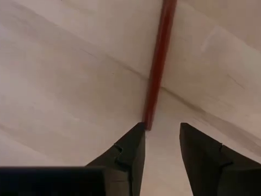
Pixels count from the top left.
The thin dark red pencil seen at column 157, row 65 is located 4 centimeters from the end effector's fingertips.
